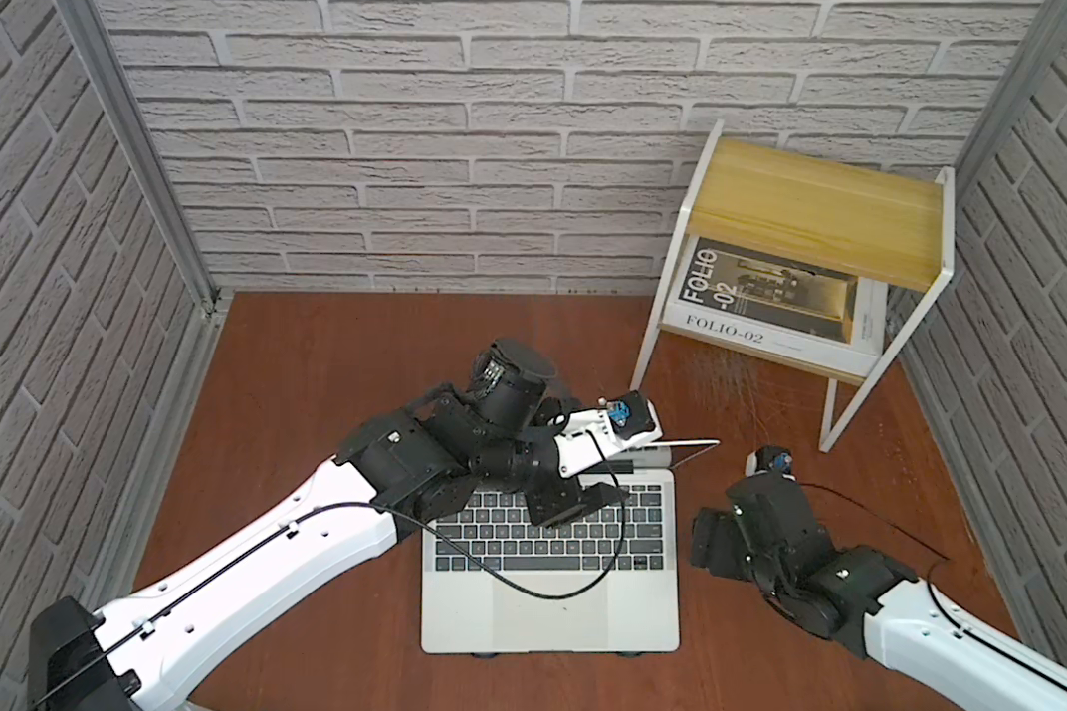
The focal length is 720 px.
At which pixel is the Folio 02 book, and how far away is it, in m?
(731, 290), 0.962 m
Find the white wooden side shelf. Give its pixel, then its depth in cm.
(865, 220), 86.7 cm
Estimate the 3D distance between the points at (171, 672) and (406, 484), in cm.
17.3
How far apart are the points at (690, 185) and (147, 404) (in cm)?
84.4
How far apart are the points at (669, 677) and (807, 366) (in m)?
0.42
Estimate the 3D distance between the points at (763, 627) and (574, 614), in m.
0.24
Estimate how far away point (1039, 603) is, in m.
0.93
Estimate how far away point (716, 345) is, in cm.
96.0
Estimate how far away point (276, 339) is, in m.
1.16
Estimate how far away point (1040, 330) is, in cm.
92.3
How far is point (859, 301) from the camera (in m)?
0.95
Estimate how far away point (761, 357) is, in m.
0.94
